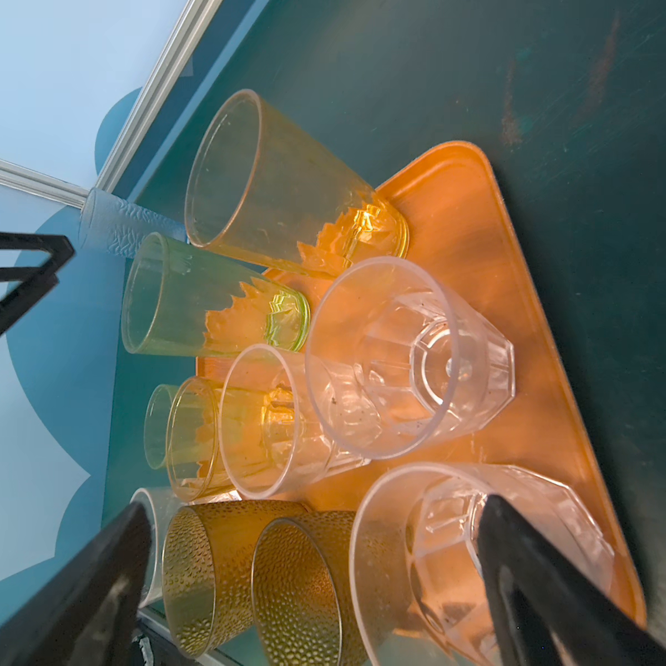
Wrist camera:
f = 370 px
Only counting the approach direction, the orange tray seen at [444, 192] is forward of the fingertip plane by 202 millimetres.
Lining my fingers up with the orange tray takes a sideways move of 100 millimetres right.
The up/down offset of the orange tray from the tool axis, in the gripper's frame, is 36 millimetres up.
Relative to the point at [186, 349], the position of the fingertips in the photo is lower.
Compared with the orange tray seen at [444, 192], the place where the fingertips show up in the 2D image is lower.
